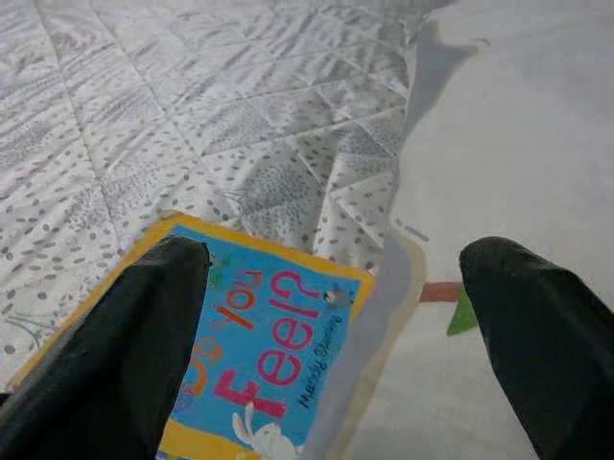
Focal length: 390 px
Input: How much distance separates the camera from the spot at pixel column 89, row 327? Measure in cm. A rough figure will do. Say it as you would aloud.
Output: Six centimetres.
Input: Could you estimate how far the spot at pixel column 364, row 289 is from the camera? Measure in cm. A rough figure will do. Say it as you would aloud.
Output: Thirty centimetres.
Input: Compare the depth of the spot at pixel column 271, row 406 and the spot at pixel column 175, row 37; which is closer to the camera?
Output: The spot at pixel column 271, row 406.
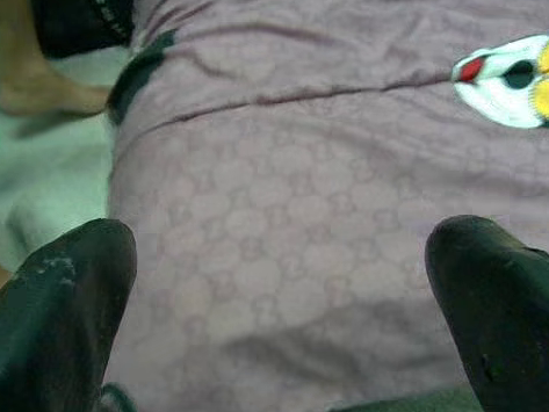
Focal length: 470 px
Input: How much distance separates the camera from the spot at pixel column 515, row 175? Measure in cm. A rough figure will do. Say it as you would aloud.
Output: Twenty-five centimetres.
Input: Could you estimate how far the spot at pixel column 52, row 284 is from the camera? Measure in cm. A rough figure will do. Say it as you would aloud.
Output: Seven centimetres.
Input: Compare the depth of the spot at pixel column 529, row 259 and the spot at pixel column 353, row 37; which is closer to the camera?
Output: The spot at pixel column 529, row 259.
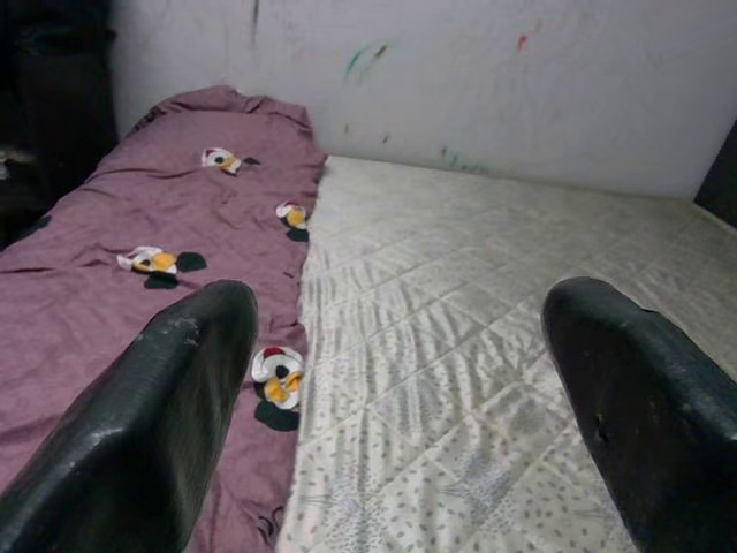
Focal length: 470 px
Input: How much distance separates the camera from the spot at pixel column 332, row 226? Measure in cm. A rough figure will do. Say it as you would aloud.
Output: One hundred one centimetres.
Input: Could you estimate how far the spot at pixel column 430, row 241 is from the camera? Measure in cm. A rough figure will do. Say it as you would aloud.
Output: One hundred one centimetres.
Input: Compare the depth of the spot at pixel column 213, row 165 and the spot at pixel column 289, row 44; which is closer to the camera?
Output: The spot at pixel column 213, row 165.
